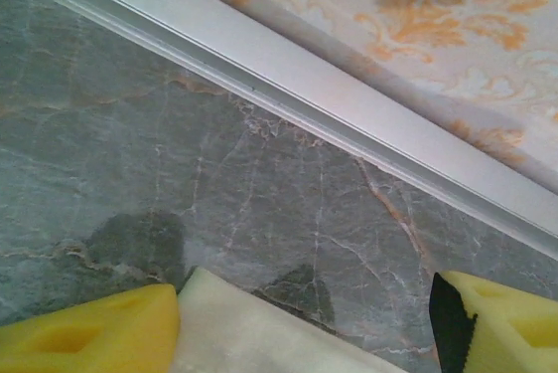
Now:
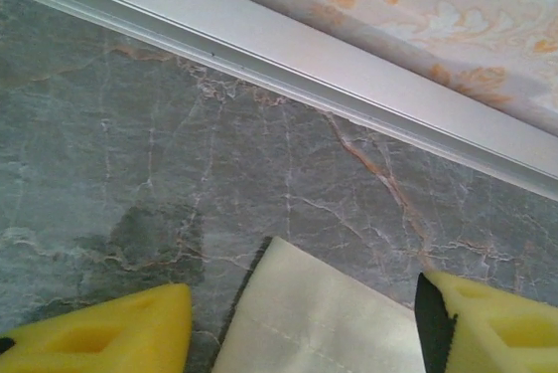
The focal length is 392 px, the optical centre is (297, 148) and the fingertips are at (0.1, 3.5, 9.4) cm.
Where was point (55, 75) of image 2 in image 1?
[119, 99]
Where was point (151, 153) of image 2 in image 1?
[197, 181]
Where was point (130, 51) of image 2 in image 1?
[187, 83]
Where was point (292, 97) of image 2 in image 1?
[328, 141]
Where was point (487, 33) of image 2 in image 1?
[511, 99]
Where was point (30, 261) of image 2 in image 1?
[79, 272]
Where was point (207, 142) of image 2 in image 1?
[248, 176]
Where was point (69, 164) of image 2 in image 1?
[123, 184]
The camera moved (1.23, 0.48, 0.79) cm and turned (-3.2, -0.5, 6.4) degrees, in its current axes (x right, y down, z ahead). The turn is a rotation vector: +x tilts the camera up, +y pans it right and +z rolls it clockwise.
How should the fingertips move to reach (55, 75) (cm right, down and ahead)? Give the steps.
In image 1: (119, 99)
Lens distortion: small
Without the rotation = (119, 99) rotated by (3.2, 0.5, -6.4) degrees = (116, 97)
Parallax in x = 116 − 55 = 61 px
Pixels from centre = 116 − 297 = -181 px
Depth = (focal length × move right − pixels from centre × move ahead) / parallax = (392 × 1.23 − (-181) × 0.79) / 61 = (482.16 − (-142.99)) / 61 = 625.15 / 61 = 10.2 cm
Right of the camera = (x − centre x) × depth / focal length = (55 − 297) × 10.2 / 392 = -6.3 cm
Down from the camera = (y − centre y) × depth / focal length = (75 − 148) × 10.2 / 392 = -1.9 cm
Offset = (right, down, depth) − fingertips = (-6.3, -1.9, 10.2) − (0.1, 3.5, 9.4) = (-6.4, -5.4, 0.8) cm
Would the fingertips close on that exact spot? no
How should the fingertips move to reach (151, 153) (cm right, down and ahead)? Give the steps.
In image 1: (197, 181)
Lens distortion: small
Without the rotation = (197, 181) rotated by (3.2, 0.5, -6.4) degrees = (204, 170)
Parallax in x = 204 − 151 = 53 px
Pixels from centre = 204 − 297 = -93 px
Depth = (focal length × move right − pixels from centre × move ahead) / parallax = (392 × 1.23 − (-93) × 0.79) / 53 = (482.16 − (-73.47)) / 53 = 555.63 / 53 = 10.5 cm
Right of the camera = (x − centre x) × depth / focal length = (151 − 297) × 10.5 / 392 = -3.9 cm
Down from the camera = (y − centre y) × depth / focal length = (153 − 148) × 10.5 / 392 = 0.1 cm
Offset = (right, down, depth) − fingertips = (-3.9, 0.1, 10.5) − (0.1, 3.5, 9.4) = (-4.0, -3.4, 1.1) cm
Would the fingertips close on that exact spot? no
